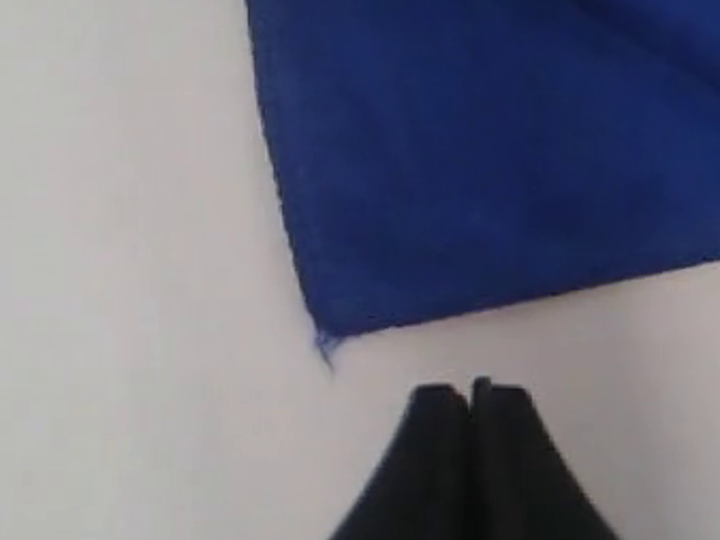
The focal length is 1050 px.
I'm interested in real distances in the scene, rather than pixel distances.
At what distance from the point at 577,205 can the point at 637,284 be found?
0.101 feet

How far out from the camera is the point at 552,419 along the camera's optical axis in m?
0.29

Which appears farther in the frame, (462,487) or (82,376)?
(82,376)

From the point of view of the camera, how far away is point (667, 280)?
0.31 metres

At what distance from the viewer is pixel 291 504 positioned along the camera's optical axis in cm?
27.6

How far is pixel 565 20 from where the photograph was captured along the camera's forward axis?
30.5cm

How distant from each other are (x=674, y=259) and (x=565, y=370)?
48 mm

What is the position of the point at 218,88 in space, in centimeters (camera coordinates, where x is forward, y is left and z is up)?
(28.6, 3.8, 4.9)

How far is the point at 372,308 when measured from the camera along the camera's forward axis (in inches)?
11.15

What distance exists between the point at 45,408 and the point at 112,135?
0.07 meters

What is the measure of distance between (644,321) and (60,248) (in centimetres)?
16.3

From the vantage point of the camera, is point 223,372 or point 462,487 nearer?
point 462,487

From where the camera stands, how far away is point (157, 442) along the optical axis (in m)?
0.27

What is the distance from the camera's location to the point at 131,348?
27.2 cm

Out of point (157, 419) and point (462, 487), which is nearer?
point (462, 487)

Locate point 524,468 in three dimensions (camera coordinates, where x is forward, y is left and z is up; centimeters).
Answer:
(9.6, -1.5, -1.8)

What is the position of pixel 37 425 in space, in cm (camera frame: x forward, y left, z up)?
(26.5, 7.6, -3.7)

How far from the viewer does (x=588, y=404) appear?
0.978ft

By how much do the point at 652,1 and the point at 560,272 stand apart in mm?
87

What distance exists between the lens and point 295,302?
284 millimetres
